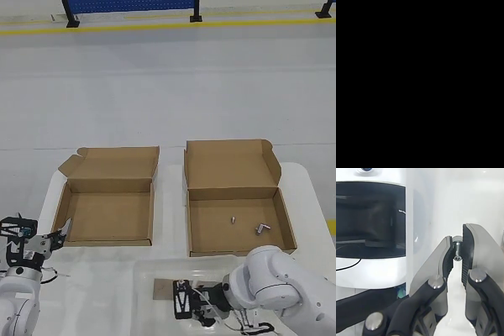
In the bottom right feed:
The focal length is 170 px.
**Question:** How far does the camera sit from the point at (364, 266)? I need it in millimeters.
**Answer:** 750 millimeters.

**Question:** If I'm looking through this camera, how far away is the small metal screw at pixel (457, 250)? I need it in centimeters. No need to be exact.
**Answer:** 12 centimeters.

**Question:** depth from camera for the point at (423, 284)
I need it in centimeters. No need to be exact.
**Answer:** 9 centimeters.

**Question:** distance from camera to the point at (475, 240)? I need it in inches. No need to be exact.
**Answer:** 4 inches.

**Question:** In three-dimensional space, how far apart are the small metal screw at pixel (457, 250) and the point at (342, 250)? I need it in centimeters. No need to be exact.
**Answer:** 75 centimeters.

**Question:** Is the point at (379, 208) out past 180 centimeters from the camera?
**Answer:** No.

